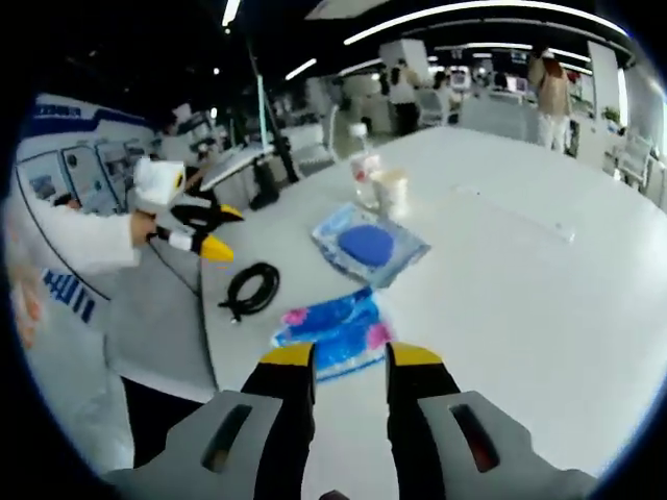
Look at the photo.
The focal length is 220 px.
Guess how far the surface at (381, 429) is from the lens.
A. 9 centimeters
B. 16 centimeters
B
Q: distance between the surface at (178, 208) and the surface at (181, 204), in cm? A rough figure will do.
1 centimeter
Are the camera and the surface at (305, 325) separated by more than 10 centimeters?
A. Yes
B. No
A
